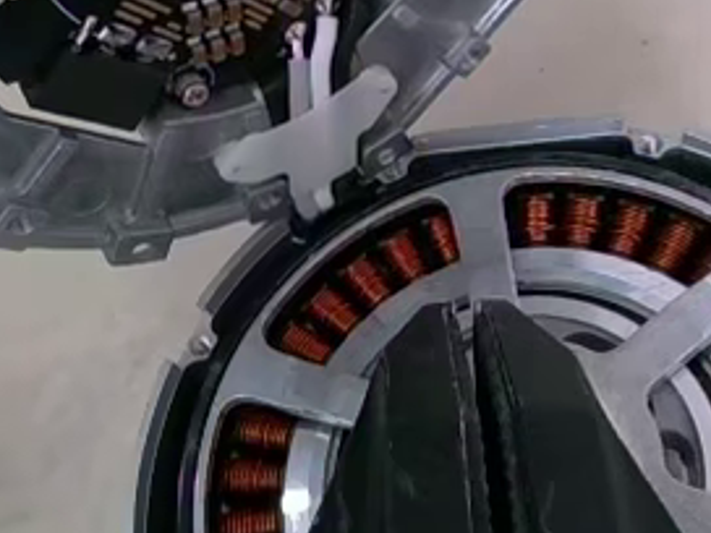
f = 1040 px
Prompt: The point at (351, 288) is how far from the camera? Use centimeters. Number only.
Response: 13.4

Prompt: The point at (584, 241) is how far from the camera? Use centimeters. Number only.
Response: 12.9

Prompt: The point at (427, 173) is how far from the camera? Use centimeters. Number only.
Response: 13.5

Prompt: The point at (296, 252) is how far from the camera? Use centimeters. Number only.
Response: 13.3

Prompt: The point at (16, 317) is how far from the camera? Use centimeters. Number only.
Response: 17.4

Prompt: The point at (100, 374) is how far from the camera? Use centimeters. Number only.
Response: 16.4

Prompt: Tell me how far into the scene the point at (633, 257) sits, measured from the camera. Use centimeters. Number only.
Response: 12.7

